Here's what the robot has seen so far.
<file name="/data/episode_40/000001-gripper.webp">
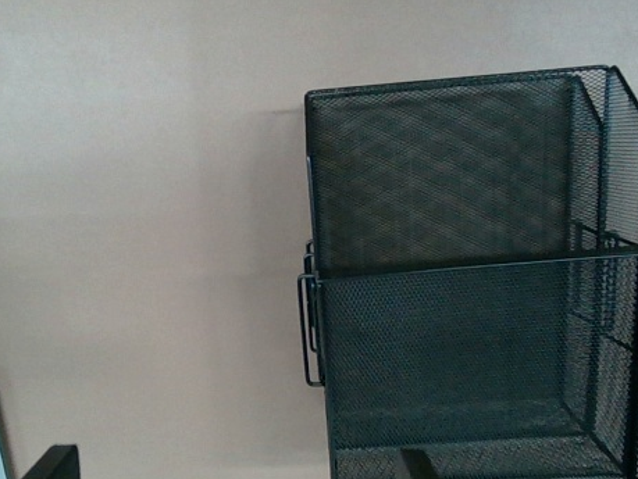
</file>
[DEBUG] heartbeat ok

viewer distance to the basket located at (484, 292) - 0.541 m
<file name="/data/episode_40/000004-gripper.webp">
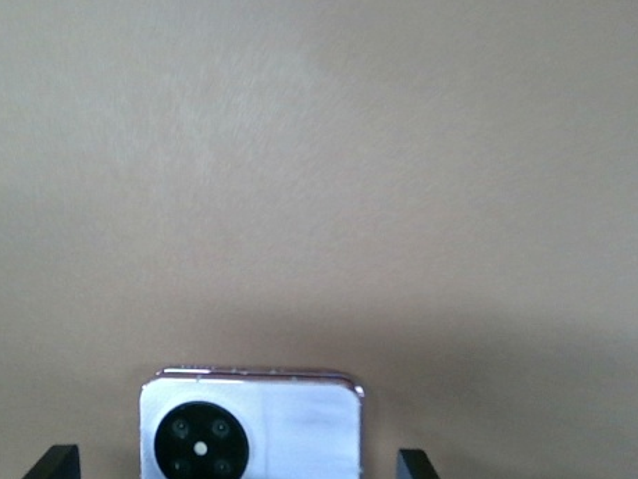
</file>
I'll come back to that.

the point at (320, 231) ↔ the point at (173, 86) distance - 0.072 m
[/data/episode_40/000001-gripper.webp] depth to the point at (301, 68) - 0.503 m
